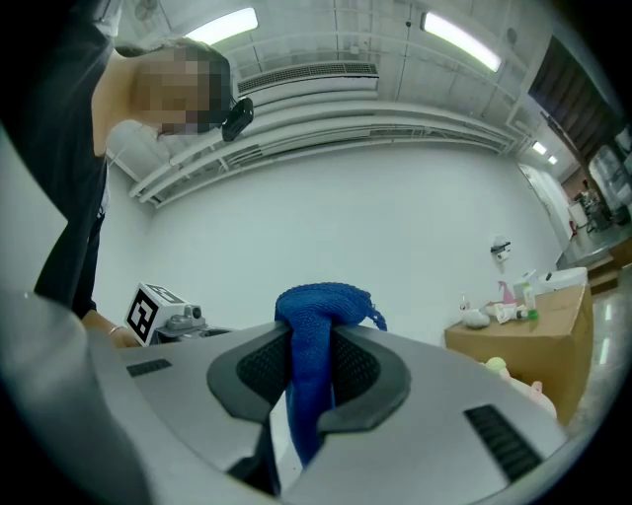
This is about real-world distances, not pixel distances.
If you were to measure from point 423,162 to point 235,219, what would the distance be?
2.118 meters

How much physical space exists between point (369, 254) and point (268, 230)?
0.838 metres

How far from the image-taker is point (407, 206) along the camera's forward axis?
1.153m

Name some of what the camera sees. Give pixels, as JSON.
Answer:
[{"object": "blue cloth", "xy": [323, 305]}]

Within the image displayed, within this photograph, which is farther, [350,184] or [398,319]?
[350,184]

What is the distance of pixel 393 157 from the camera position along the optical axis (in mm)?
1398

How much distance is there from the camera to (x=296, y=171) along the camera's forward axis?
4.738 ft

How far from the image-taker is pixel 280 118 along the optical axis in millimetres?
1073

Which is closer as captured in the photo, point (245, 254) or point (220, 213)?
point (245, 254)

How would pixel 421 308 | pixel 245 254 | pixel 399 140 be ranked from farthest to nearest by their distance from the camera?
pixel 399 140 > pixel 245 254 > pixel 421 308

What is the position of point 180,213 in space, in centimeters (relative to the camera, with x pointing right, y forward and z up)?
(-170.4, 149.3, 44.4)

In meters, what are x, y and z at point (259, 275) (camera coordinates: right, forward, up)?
(-0.417, 1.085, -0.208)

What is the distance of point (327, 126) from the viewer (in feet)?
3.981

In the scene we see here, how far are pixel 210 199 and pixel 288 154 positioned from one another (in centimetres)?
102.6

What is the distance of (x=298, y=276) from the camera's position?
1.045 meters

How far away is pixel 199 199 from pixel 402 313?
7.637 feet

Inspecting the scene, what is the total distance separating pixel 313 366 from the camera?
0.086 m

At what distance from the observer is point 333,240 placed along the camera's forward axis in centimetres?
111.8
